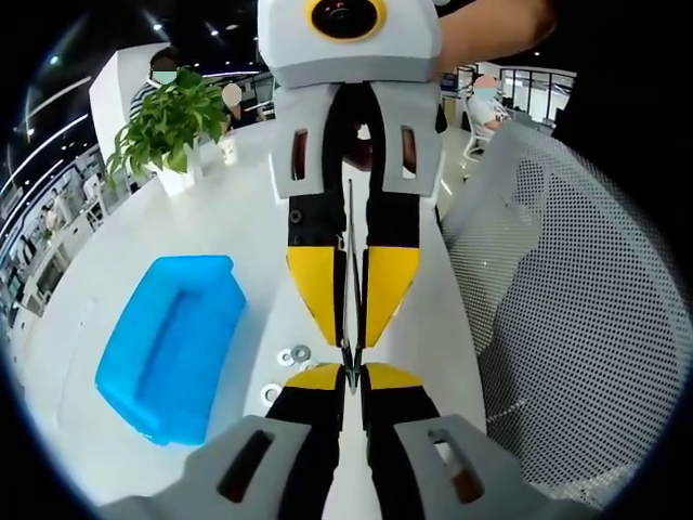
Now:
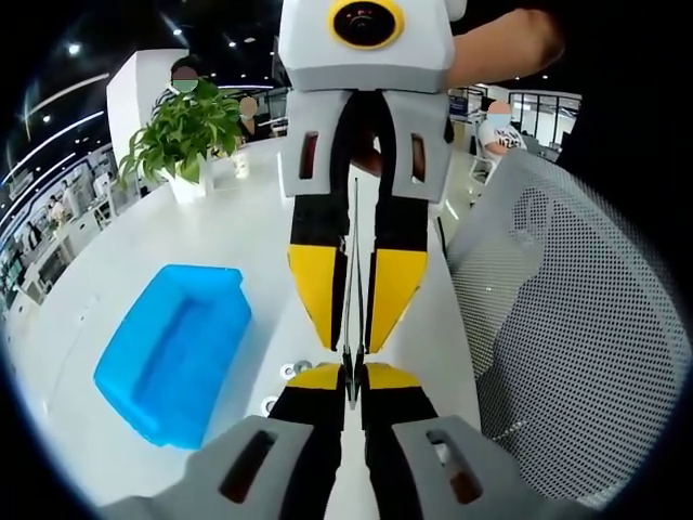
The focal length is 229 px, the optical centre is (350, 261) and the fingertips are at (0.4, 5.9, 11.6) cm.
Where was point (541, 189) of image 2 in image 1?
[538, 161]
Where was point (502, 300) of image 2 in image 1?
[500, 275]
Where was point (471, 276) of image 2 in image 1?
[468, 251]
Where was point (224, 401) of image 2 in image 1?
[224, 389]
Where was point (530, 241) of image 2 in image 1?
[527, 214]
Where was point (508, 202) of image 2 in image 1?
[503, 175]
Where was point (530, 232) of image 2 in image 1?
[527, 205]
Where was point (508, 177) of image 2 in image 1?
[503, 151]
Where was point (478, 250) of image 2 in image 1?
[474, 225]
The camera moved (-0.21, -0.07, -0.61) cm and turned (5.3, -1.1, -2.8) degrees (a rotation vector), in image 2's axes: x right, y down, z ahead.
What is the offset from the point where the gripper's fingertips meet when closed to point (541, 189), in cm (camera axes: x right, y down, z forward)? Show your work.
Same point in image 1: (538, 161)
Lens distortion: too large to triangulate
Estimated depth ≈ 15.9 cm
Right of the camera ≈ 18.9 cm
Down from the camera ≈ -7.2 cm
From the fingertips = (right, down, depth) - fingertips = (18.9, -7.2, 15.9) - (0.4, 5.9, 11.6) = (18.5, -13.1, 4.3) cm
If I closed now, would that point be between the fingertips? no
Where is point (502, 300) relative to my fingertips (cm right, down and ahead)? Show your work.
Same point in image 1: (500, 275)
Lens distortion: too large to triangulate
Estimated depth ≈ 19.1 cm
Right of the camera ≈ 15.3 cm
Down from the camera ≈ 3.9 cm
From the fingertips = (right, down, depth) - fingertips = (15.3, 3.9, 19.1) - (0.4, 5.9, 11.6) = (14.9, -2.0, 7.5) cm
If I closed now, would that point be between the fingertips? no
